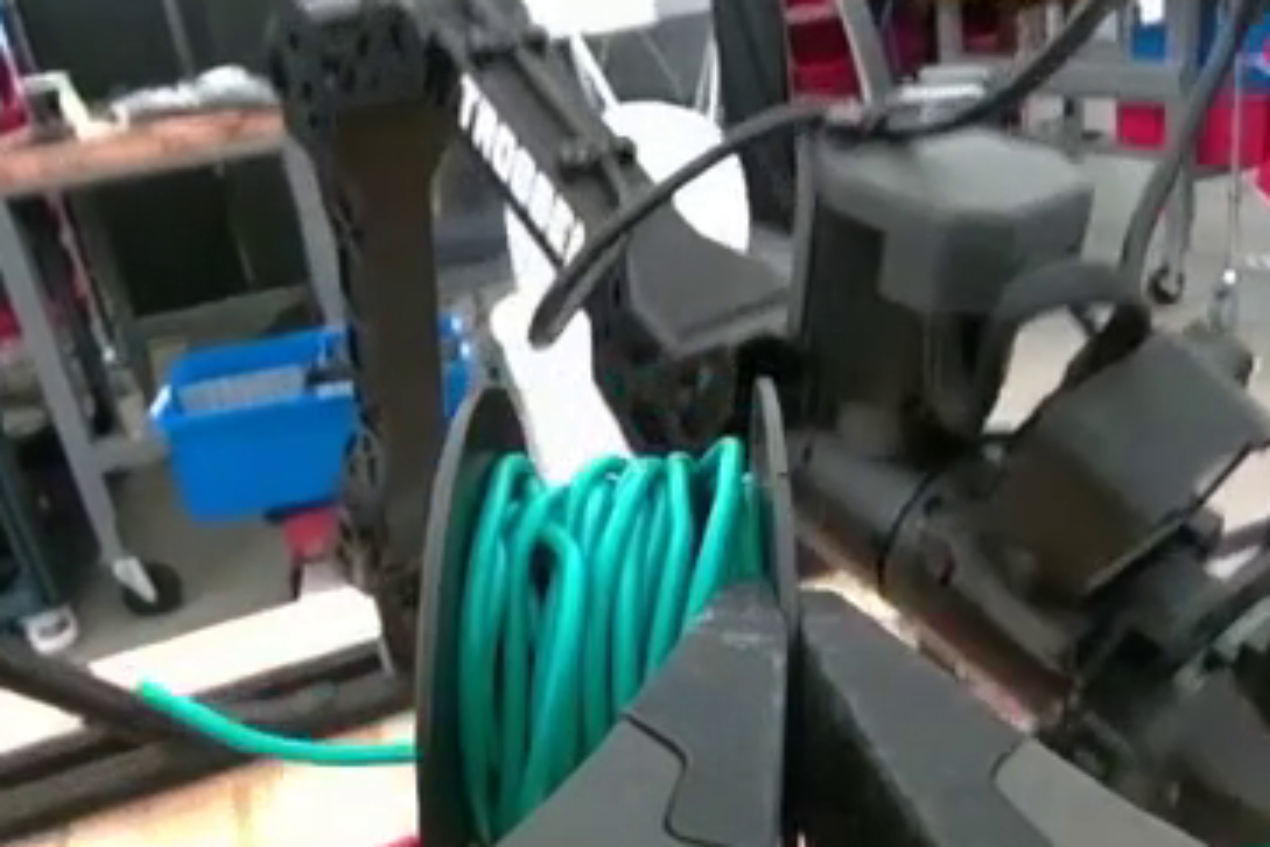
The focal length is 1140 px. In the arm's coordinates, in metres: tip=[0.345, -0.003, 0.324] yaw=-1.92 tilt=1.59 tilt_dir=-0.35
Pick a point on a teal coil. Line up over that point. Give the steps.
Teal coil: at (603, 624)
Where the gripper would land: (790, 628)
Gap right in the picture ≈ -0.017 m
Gap up in the picture ≈ -0.002 m
Picture right, in the arm's axes = (cos(yaw), sin(yaw)) = (cos(-1.92), sin(-1.92)) = (-0.342, -0.940)
Picture up, in the arm's axes = (-sin(yaw), cos(yaw)) = (0.940, -0.342)
Move = gap right · picture right + gap up · picture up = -0.017 · (-0.342, -0.940) + (-0.002) · (0.940, -0.342) = (0.004, 0.017) m
Goal = tip + move = (0.345, -0.003) + (0.004, 0.017) = (0.349, 0.014) m
Distance to move = √(0.004² + 0.017²) = 0.017 m
Lined up before the move (within 0.02 m)? 0.017 < 0.02, so yes
